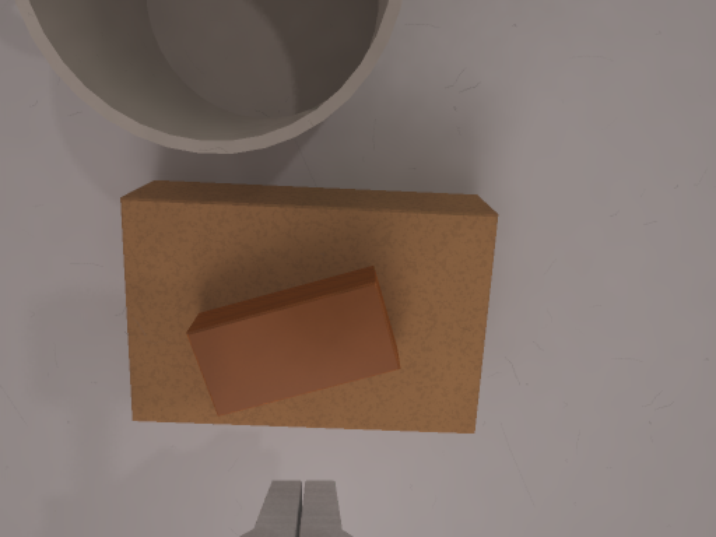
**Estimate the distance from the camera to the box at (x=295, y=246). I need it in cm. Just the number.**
22.0

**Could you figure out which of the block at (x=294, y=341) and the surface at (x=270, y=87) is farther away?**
surface at (x=270, y=87)

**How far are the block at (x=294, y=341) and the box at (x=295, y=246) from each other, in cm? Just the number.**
3.3

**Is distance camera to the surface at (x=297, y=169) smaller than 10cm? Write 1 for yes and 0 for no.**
0

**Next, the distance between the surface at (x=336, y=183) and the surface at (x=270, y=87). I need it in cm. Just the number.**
4.3

